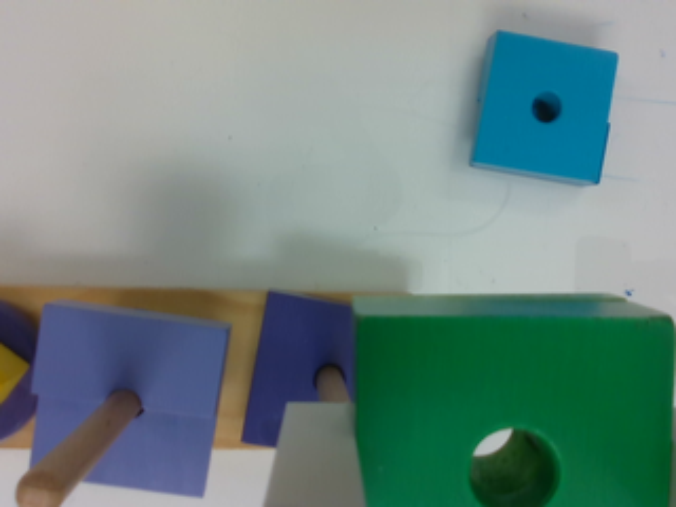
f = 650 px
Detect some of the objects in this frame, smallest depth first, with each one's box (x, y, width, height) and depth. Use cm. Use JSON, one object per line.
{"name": "purple wooden block", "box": [32, 302, 198, 194], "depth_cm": 27.4}
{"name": "yellow block", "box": [0, 344, 30, 59], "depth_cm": 30.8}
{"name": "purple wooden block", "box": [0, 302, 36, 137], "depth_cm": 32.2}
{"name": "purple wooden block", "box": [243, 292, 112, 154], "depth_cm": 33.4}
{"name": "wooden peg board", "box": [0, 287, 266, 161], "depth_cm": 34.8}
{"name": "blue wooden block", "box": [471, 32, 148, 152], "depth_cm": 36.4}

